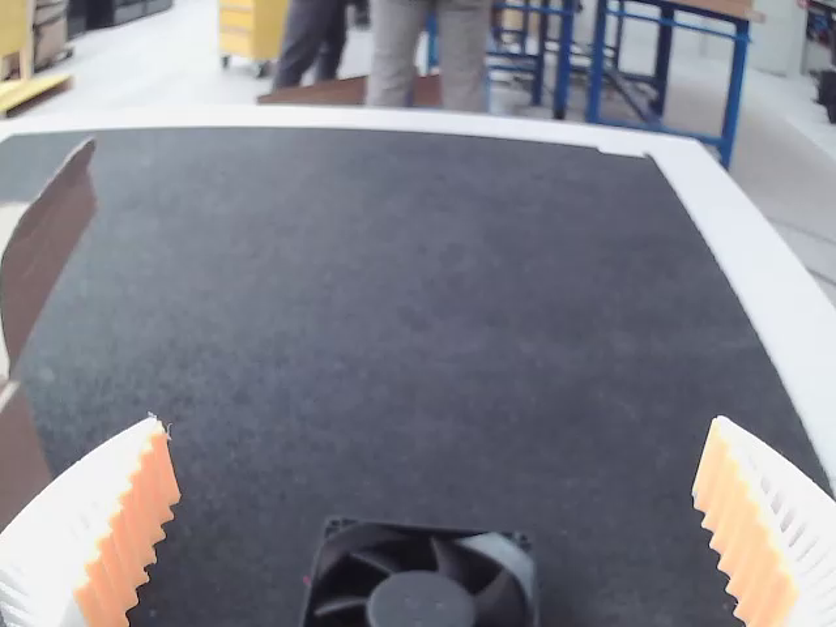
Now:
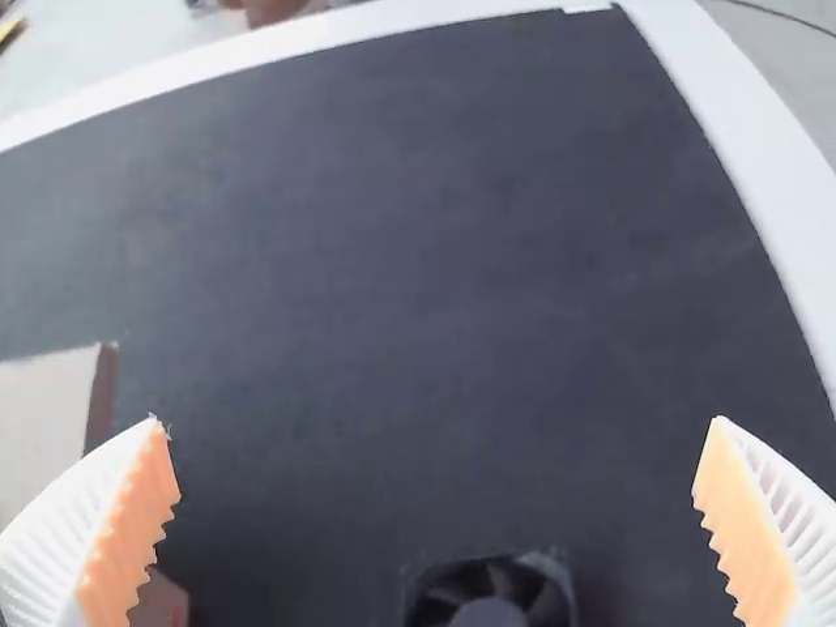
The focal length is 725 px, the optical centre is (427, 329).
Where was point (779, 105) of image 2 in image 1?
[790, 254]
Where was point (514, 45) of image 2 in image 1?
[541, 164]
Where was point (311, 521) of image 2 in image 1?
[230, 476]
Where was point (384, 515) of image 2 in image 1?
[316, 488]
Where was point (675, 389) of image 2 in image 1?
[664, 441]
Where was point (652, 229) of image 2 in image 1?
[653, 315]
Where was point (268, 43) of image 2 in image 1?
[303, 118]
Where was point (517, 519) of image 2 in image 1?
[472, 522]
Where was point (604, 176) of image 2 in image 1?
[611, 269]
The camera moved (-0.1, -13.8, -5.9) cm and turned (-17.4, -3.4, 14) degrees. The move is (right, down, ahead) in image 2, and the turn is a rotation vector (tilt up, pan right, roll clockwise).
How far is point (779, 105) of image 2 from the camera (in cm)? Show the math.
Match in image 1: (790, 254)
Lens distortion: too large to triangulate
Depth ≈ 67.8 cm
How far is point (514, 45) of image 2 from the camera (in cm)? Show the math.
Match in image 1: (541, 164)
Lens distortion: too large to triangulate
Depth ≈ 81.9 cm
